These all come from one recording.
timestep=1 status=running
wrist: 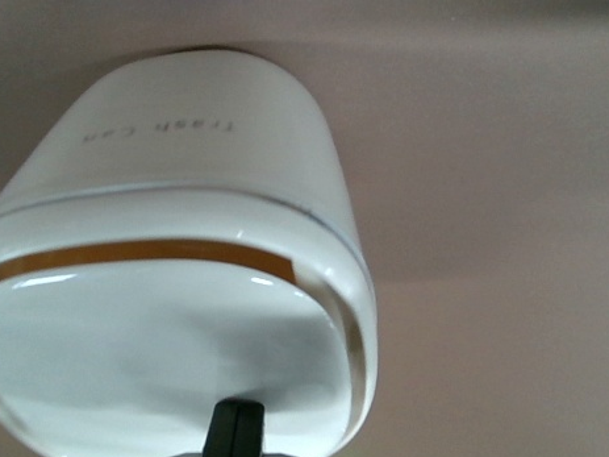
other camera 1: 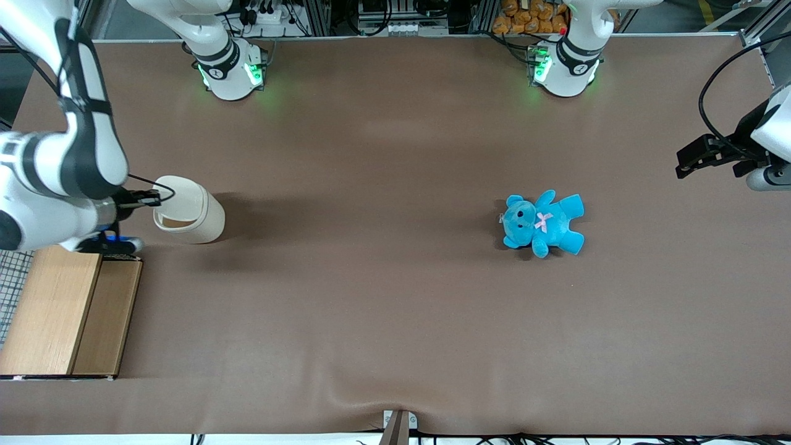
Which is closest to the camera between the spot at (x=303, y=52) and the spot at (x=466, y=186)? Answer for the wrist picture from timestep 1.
spot at (x=303, y=52)
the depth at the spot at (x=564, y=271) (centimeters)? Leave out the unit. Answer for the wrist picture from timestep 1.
33.1
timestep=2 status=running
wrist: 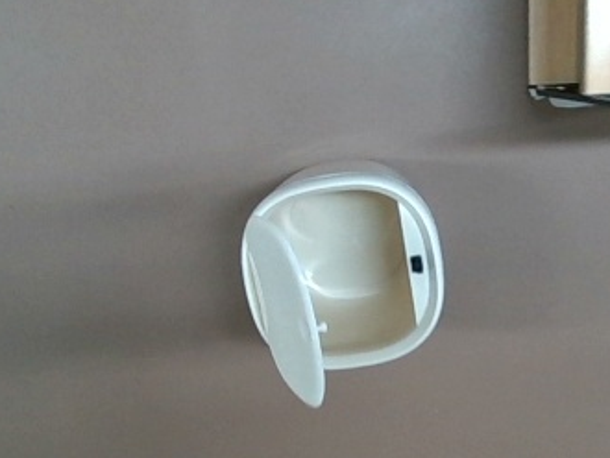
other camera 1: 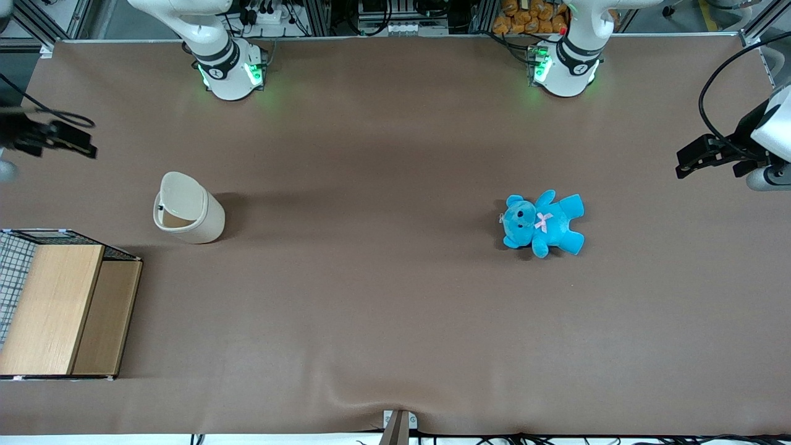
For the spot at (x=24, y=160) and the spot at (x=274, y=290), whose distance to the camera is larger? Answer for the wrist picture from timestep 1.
spot at (x=24, y=160)
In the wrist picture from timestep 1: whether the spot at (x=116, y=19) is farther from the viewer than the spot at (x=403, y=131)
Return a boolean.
false
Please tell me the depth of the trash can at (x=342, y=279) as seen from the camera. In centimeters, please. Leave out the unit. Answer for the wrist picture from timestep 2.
56.8
